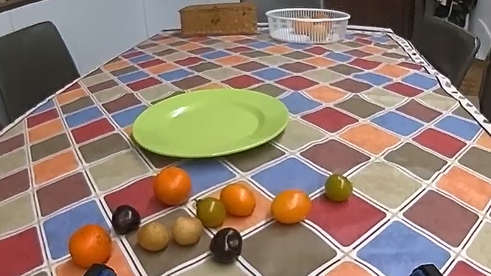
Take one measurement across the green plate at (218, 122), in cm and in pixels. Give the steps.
Physical size ≈ 21.9 cm
Edges: (133, 129), (288, 117)
Size in the image = sqrt((288 - 133)^2 + (129 - 117)^2) = 155 px
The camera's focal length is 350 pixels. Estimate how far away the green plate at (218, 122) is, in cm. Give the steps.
Distance from the camera = focal length * physical size / size in the image = 350 * 21.9 / 155 = 49.5 cm
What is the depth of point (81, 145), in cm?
47.1
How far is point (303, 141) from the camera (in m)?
0.46
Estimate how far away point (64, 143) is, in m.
0.48
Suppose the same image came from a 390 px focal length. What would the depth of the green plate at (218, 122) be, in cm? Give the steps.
Distance from the camera = focal length * physical size / size in the image = 390 * 21.9 / 155 = 55.1 cm
